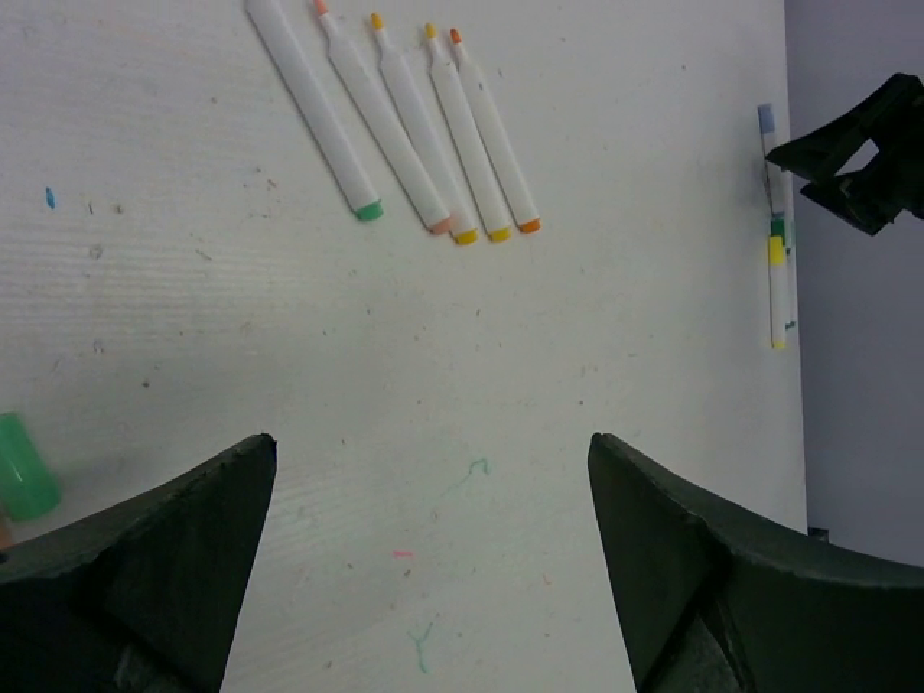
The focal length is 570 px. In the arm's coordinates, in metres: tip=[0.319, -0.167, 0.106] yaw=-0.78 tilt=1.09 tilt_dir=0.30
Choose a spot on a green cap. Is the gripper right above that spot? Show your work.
Green cap: pixel (31, 494)
Where the gripper would land: (278, 422)
Gap right in the image ≈ -0.079 m
Gap up in the image ≈ -0.016 m
Image right, in the arm's axes = (cos(yaw), sin(yaw)) = (cos(-0.78), sin(-0.78)) = (0.711, -0.703)
Image up, in the arm's axes = (-sin(yaw), cos(yaw)) = (0.703, 0.711)
Move = gap right * image right + gap up * image up = -0.079 * (0.711, -0.703) + (-0.016) * (0.703, 0.711) = (-0.067, 0.044) m
Goal = tip + move = (0.319, -0.167) + (-0.067, 0.044) = (0.252, -0.123) m
Distance to move = sqrt((-0.067)^2 + 0.044^2) = 0.080 m
Lined up (within 0.02 m)? 0.080 >= 0.02, so no
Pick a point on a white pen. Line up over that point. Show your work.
White pen: pixel (367, 93)
Where the gripper would land: (278, 422)
Gap right in the image ≈ 0.031 m
Gap up in the image ≈ 0.142 m
Image right, in the arm's axes = (cos(yaw), sin(yaw)) = (cos(-0.78), sin(-0.78)) = (0.711, -0.703)
Image up, in the arm's axes = (-sin(yaw), cos(yaw)) = (0.703, 0.711)
Move = gap right * image right + gap up * image up = 0.031 * (0.711, -0.703) + 0.142 * (0.703, 0.711) = (0.122, 0.079) m
Goal = tip + move = (0.319, -0.167) + (0.122, 0.079) = (0.441, -0.088) m
Distance to move = sqrt(0.122^2 + 0.079^2) = 0.145 m
Lined up before the move (within 0.02 m)? 0.145 >= 0.02, so no
